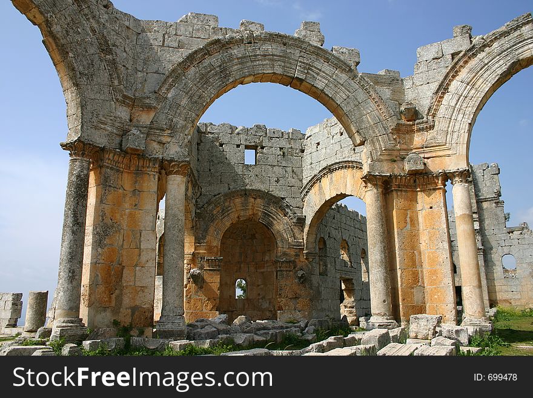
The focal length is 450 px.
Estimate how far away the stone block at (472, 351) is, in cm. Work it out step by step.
Endpoints: (459, 351), (482, 351)
True size ≈ 36.7 cm
Size in pixels = 482 - 459 = 23 px
Distance from the camera = focal length × true size / size in pixels = 450 × 36.7 / 23 = 718.0 cm
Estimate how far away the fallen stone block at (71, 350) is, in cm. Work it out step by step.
Endpoints: (60, 351), (82, 351)
True size ≈ 32.2 cm
Size in pixels = 82 - 60 = 22 px
Distance from the camera = focal length × true size / size in pixels = 450 × 32.2 / 22 = 658.6 cm
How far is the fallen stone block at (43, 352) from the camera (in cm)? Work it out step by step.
Endpoints: (31, 354), (55, 353)
True size ≈ 35.1 cm
Size in pixels = √((55 - 31)² + (354 - 353)²) = 24 px
Distance from the camera = focal length × true size / size in pixels = 450 × 35.1 / 24 = 658.1 cm
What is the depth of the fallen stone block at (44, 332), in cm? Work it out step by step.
Endpoints: (36, 333), (51, 333)
True size ≈ 25.6 cm
Size in pixels = 51 - 36 = 15 px
Distance from the camera = focal length × true size / size in pixels = 450 × 25.6 / 15 = 768.0 cm
